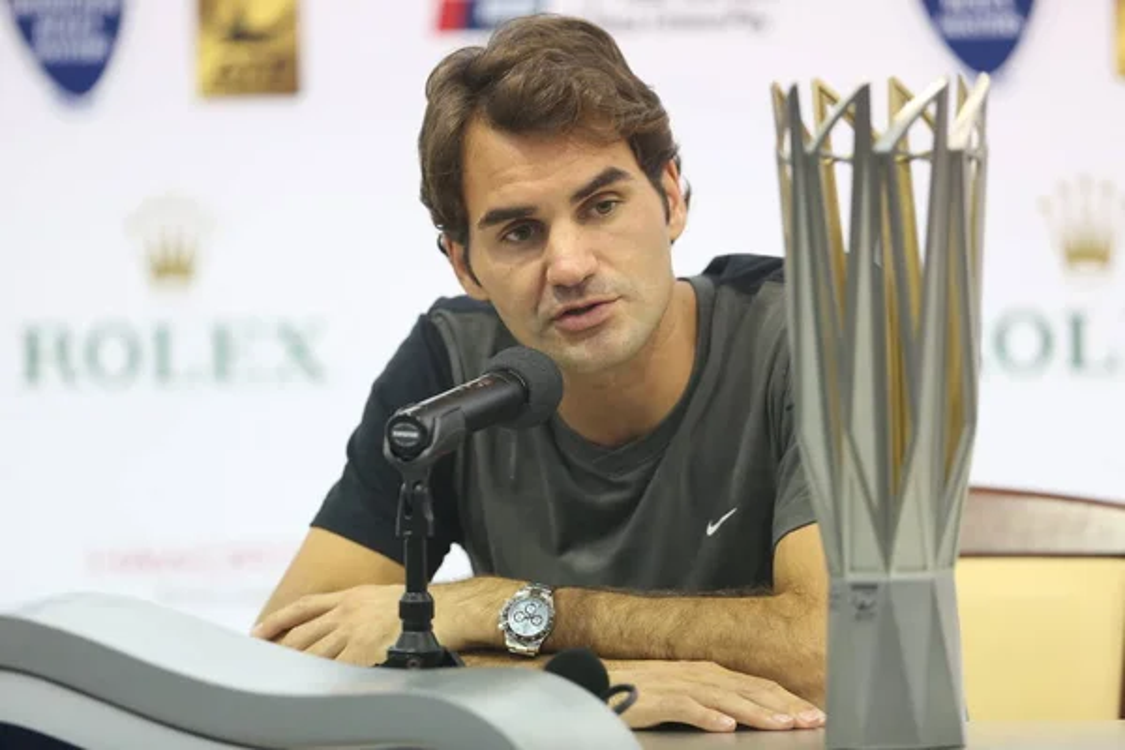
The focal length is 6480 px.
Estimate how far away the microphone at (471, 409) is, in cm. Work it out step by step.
Edges: (384, 440), (561, 372)
True size across the line of sight: about 13.1 cm
Size in pixels = sqrt((561 - 384)^2 + (440 - 372)^2) = 190 px
Distance = focal length * true size / size in pixels = 6480 * 13.1 / 190 = 446.8 cm
